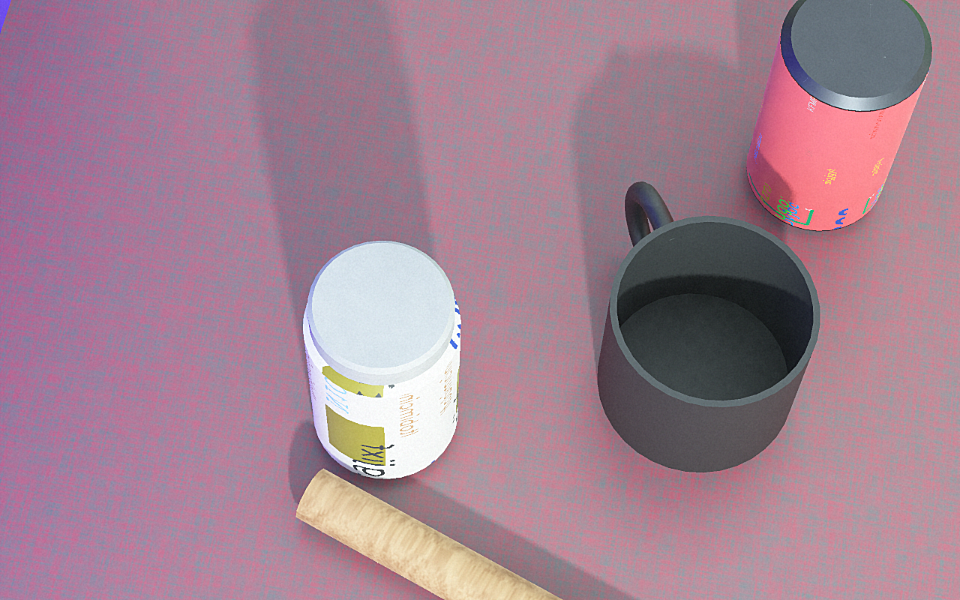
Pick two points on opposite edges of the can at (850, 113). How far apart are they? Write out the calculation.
True size ≈ 6.4 cm
Edge pixels: (765, 90), (905, 128)
Apparent size = √((905 - 765)² + (128 - 90)²) = 145 px
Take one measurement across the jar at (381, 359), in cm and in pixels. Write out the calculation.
True size ≈ 6.3 cm
Edge pixels: (307, 359), (459, 359)
Apparent size = 459 - 307 = 152 px
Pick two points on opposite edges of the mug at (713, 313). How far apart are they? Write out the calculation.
True size ≈ 11.7 cm
Edge pixels: (688, 471), (729, 218)
Apparent size = √((729 - 688)² + (471 - 218)²) = 256 px
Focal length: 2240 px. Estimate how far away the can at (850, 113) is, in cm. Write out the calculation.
Distance from the camera = focal length × true size / apparent size = 2240 × 6.4 / 145 = 98.9 cm
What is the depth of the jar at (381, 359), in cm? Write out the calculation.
Distance from the camera = focal length × true size / apparent size = 2240 × 6.3 / 152 = 92.8 cm
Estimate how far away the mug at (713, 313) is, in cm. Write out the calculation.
Distance from the camera = focal length × true size / apparent size = 2240 × 11.7 / 256 = 102.4 cm
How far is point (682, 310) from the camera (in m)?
1.042
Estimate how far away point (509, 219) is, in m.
1.064
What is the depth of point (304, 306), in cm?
104.3
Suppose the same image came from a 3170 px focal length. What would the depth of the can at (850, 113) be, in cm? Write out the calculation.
Distance from the camera = focal length × true size / apparent size = 3170 × 6.4 / 145 = 139.9 cm
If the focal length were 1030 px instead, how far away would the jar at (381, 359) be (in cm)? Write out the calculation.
Distance from the camera = focal length × true size / apparent size = 1030 × 6.3 / 152 = 42.7 cm
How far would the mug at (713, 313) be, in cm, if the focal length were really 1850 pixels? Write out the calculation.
Distance from the camera = focal length × true size / apparent size = 1850 × 11.7 / 256 = 84.6 cm
